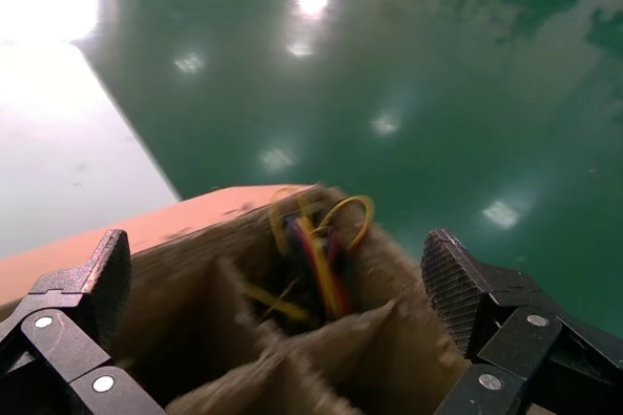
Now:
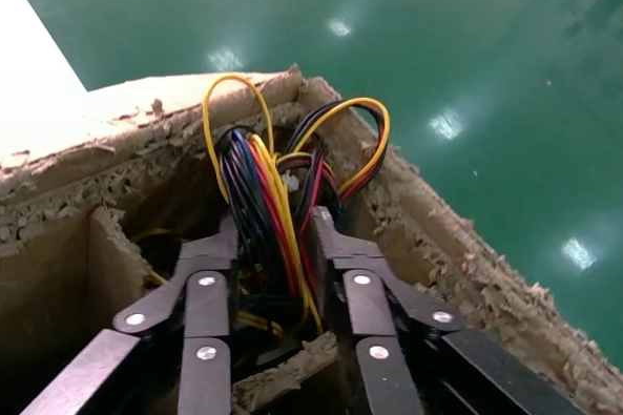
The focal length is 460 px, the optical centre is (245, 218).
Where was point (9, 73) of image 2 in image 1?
[124, 187]
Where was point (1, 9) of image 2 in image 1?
[117, 144]
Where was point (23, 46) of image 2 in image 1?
[132, 169]
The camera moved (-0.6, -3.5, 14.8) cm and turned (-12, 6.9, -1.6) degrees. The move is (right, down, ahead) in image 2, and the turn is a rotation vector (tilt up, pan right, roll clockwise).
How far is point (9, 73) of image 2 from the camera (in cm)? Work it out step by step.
Same point in image 1: (124, 187)
Lens distortion: small
Corrected for the turn = (124, 187) rotated by (12, -6.9, 1.6) degrees = (59, 79)
Shift in x = 59 - 9 = 50 px
Pixels from centre = 59 - 245 = -186 px
Depth = (focal length · move right - pixels from centre · move ahead) / shift = (460 · (-0.6) - (-186) · 14.8) / 50 = (-276 - (-2752.8)) / 50 = 2476.8 / 50 = 49.5 cm
